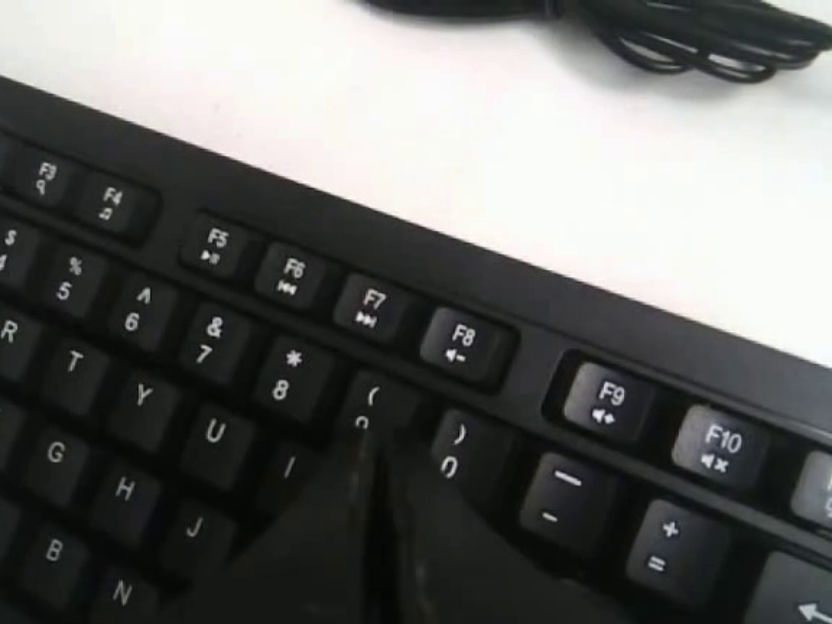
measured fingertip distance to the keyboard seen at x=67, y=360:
3.3 in.
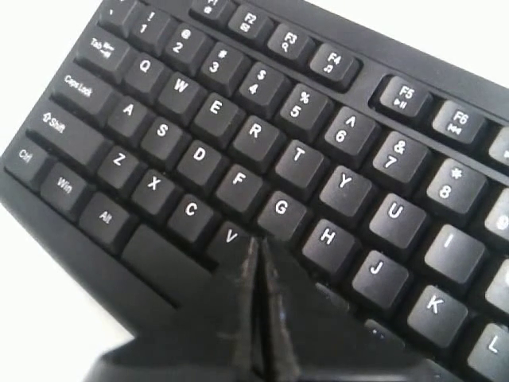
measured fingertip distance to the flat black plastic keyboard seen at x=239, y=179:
1.6 in.
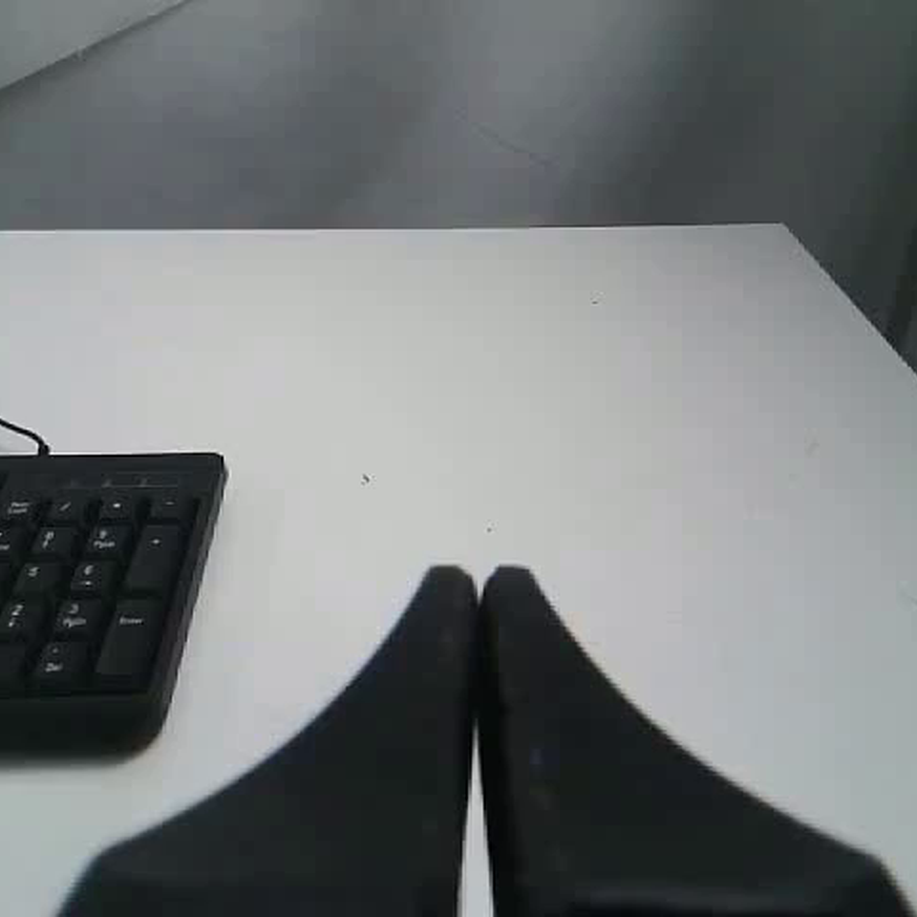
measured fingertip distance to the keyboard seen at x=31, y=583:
10.7 in.
